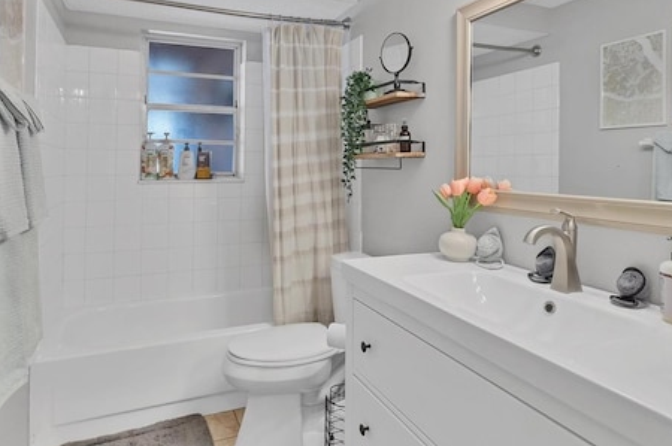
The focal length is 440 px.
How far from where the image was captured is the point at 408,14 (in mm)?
2040

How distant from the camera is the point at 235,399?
2337 millimetres

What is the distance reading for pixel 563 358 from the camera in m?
0.78

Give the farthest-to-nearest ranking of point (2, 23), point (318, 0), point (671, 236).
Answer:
point (318, 0) → point (2, 23) → point (671, 236)

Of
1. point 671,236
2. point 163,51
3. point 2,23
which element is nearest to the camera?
point 671,236

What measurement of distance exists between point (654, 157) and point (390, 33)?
4.68 ft

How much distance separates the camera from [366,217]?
2510 millimetres

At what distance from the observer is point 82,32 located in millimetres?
2555

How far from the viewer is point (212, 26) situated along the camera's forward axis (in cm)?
282

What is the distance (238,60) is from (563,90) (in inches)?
91.2

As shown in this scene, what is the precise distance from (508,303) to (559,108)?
620 mm

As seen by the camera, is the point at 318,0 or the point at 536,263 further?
the point at 318,0

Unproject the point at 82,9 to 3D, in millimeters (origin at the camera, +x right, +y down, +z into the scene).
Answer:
(-1531, -1292, 2515)

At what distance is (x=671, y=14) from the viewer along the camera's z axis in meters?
1.07

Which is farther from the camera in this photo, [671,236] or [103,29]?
[103,29]

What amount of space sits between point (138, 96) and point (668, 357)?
2879mm

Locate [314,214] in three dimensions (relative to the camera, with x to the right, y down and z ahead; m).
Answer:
(-0.13, -0.06, 2.60)

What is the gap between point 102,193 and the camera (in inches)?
106

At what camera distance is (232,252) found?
9.99 ft

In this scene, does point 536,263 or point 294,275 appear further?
point 294,275

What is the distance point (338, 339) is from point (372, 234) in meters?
0.74

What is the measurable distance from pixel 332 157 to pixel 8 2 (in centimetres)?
167

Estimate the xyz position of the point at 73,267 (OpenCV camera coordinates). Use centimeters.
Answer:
(-161, 27, 266)
